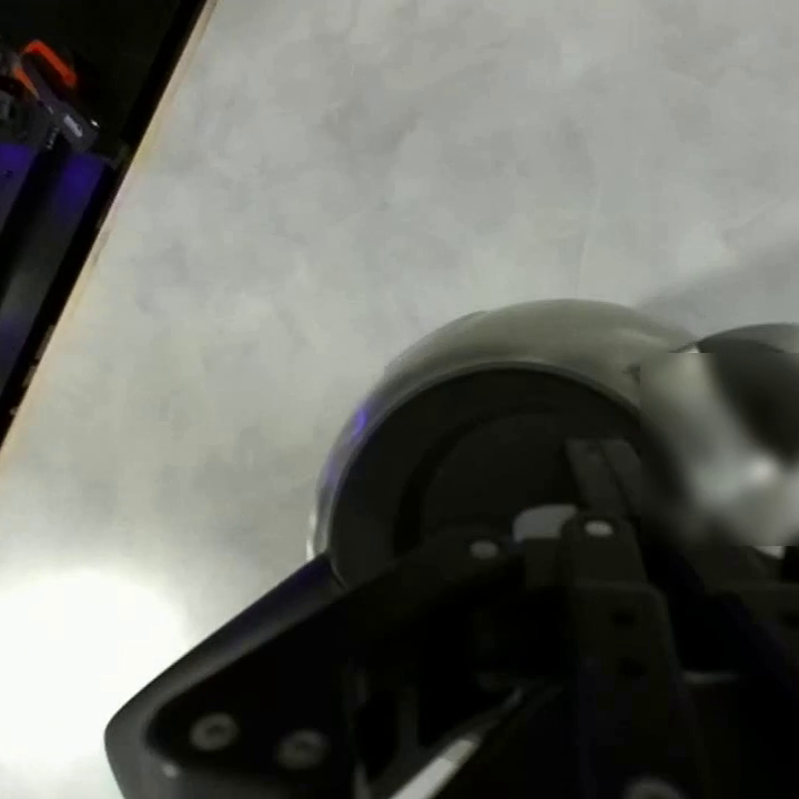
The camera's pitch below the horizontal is 70 deg.
